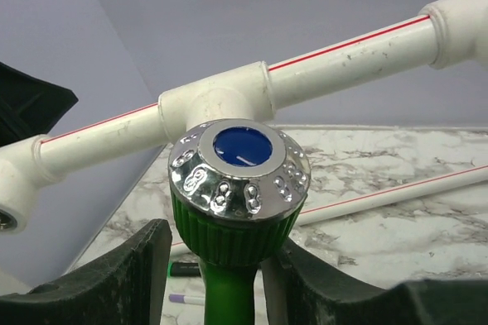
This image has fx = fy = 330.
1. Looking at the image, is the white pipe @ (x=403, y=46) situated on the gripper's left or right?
right
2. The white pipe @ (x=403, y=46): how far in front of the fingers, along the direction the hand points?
about 7.6 cm
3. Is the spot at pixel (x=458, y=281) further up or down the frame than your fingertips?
down
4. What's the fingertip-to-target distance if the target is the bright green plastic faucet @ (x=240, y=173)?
about 7.1 cm
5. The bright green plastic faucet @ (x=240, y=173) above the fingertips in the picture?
yes
